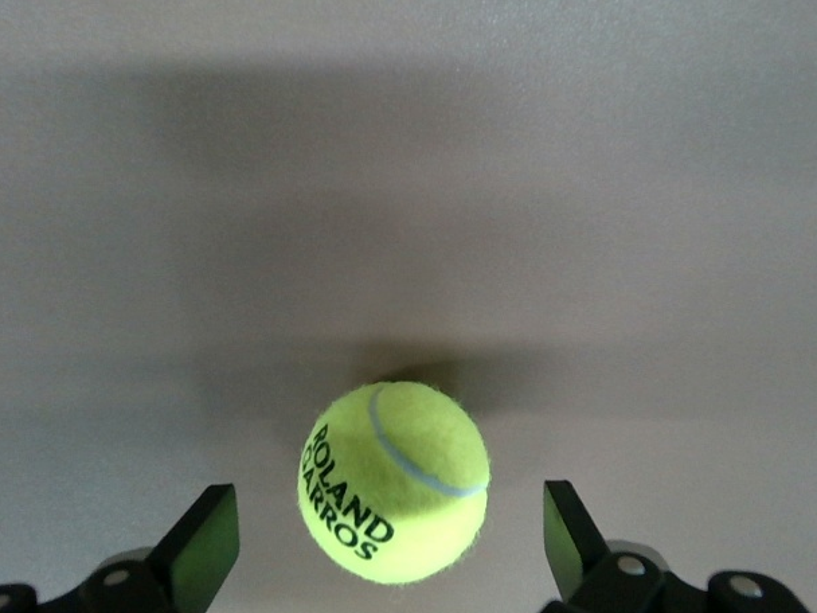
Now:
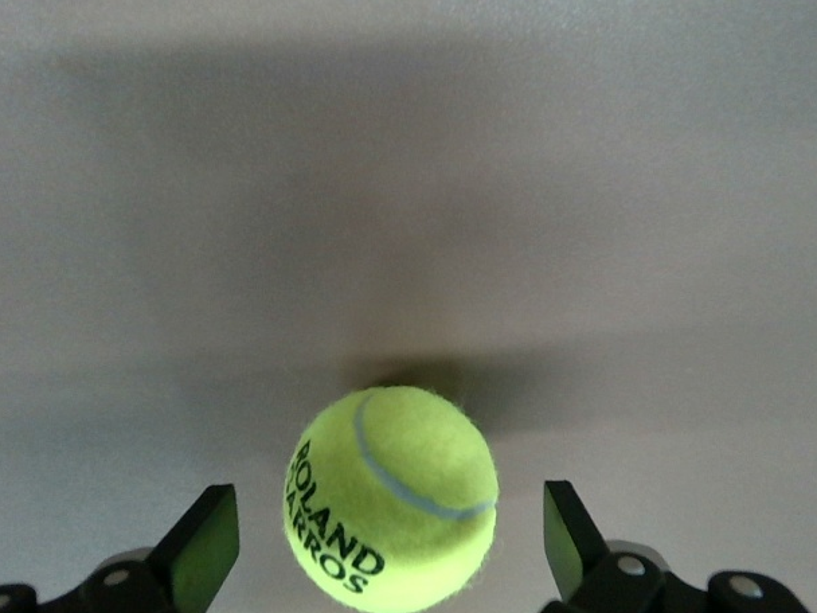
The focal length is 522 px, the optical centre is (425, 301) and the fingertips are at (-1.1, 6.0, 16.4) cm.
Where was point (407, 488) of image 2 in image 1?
[416, 466]
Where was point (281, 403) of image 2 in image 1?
[293, 393]
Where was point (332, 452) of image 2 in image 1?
[350, 434]
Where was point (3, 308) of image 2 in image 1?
[34, 300]
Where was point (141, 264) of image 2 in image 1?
[170, 263]
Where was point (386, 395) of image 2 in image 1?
[396, 388]
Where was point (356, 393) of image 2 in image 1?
[368, 385]
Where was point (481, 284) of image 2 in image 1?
[483, 293]
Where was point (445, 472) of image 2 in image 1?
[449, 455]
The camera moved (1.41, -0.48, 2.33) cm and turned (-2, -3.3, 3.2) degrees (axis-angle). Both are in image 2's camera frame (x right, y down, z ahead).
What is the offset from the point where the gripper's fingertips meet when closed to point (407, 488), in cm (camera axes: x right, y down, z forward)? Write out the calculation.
In image 1: (416, 466)
Lens distortion: small
With the camera's turn undone = (416, 466) rotated by (2, 3.3, -3.2) degrees = (455, 446)
Parallax in x = 455 - 407 = 48 px
Pixels from centre = 455 - 425 = 30 px
Depth = (focal length * move right - pixels from centre * move ahead) / parallax = (522 * 1.41 - 30 * 2.33) / 48 = (736.02 - 69.9) / 48 = 666.12 / 48 = 13.9 cm
Right of the camera = (x - centre x) * depth / focal length = (407 - 425) * 13.9 / 522 = -0.5 cm
Down from the camera = (y - centre y) * depth / focal length = (488 - 301) * 13.9 / 522 = 5.0 cm
Offset = (right, down, depth) - fingertips = (-0.5, 5.0, 13.9) - (-1.1, 6.0, 16.4) = (0.6, -1.0, -2.5) cm
Would closing now pinch that exact spot? maybe
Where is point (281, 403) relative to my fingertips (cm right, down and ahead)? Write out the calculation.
In image 1: (293, 393)
Lens distortion: small
With the camera's turn undone = (293, 393) rotated by (2, 3.3, -3.2) degrees = (330, 380)
Parallax in x = 330 - 281 = 49 px
Pixels from centre = 330 - 425 = -95 px
Depth = (focal length * move right - pixels from centre * move ahead) / parallax = (522 * 1.41 - (-95) * 2.33) / 49 = (736.02 - (-221.35)) / 49 = 957.37 / 49 = 19.5 cm
Right of the camera = (x - centre x) * depth / focal length = (281 - 425) * 19.5 / 522 = -5.4 cm
Down from the camera = (y - centre y) * depth / focal length = (403 - 301) * 19.5 / 522 = 3.8 cm
Offset = (right, down, depth) - fingertips = (-5.4, 3.8, 19.5) - (-1.1, 6.0, 16.4) = (-4.3, -2.2, 3.1) cm
Would closing now pinch that exact spot? no
